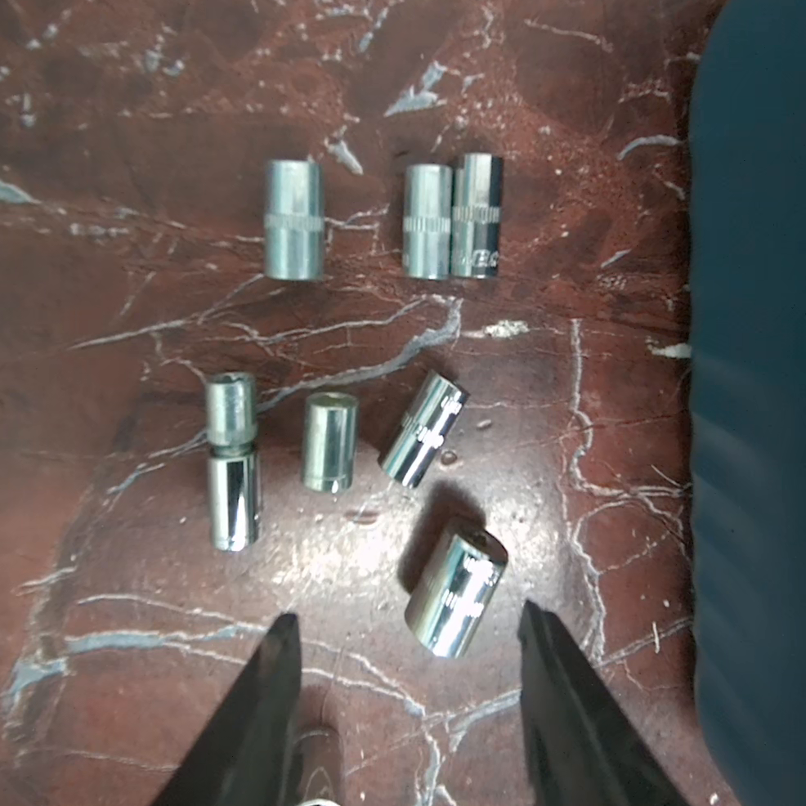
lateral and vertical fingertip move to the chrome socket seen at (434, 409):
Right: 5 millimeters / up: 14 millimeters
